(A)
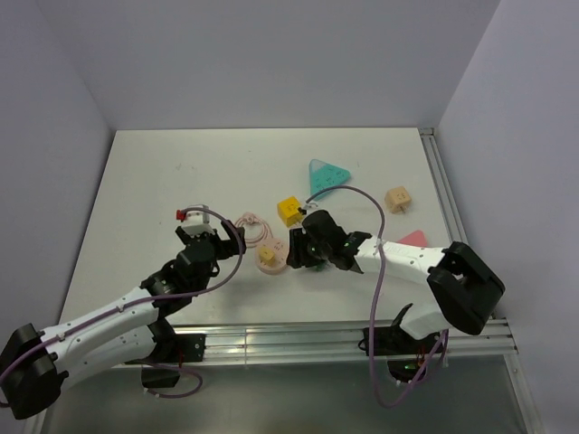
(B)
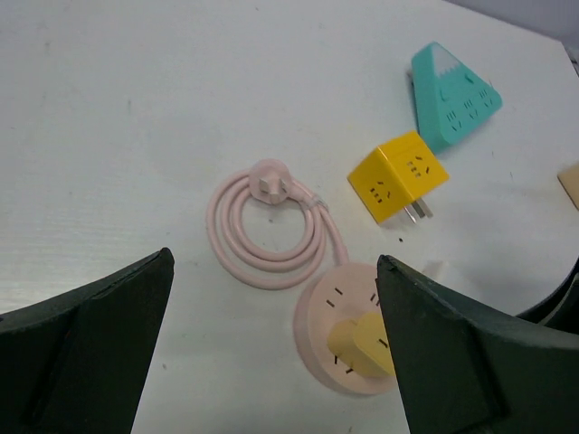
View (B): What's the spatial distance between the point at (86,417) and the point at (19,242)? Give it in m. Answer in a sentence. The point at (86,417) and the point at (19,242) are 0.209 meters apart.
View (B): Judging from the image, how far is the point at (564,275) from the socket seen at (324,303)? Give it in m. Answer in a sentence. The distance of the point at (564,275) from the socket seen at (324,303) is about 0.337 meters.
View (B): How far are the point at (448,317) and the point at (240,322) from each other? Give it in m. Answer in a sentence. In the real scene, the point at (448,317) and the point at (240,322) are separated by 0.212 meters, point to point.
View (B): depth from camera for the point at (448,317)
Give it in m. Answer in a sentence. The distance between the lens and the point at (448,317) is 0.083 meters.
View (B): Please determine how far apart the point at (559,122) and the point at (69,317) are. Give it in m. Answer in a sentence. Between the point at (559,122) and the point at (69,317), the distance is 0.689 meters.
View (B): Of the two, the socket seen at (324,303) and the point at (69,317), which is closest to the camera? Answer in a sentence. Between the socket seen at (324,303) and the point at (69,317), the one that comes first in depth is the point at (69,317).
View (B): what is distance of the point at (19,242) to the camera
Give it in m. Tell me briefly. The scene depth at the point at (19,242) is 0.243 meters.
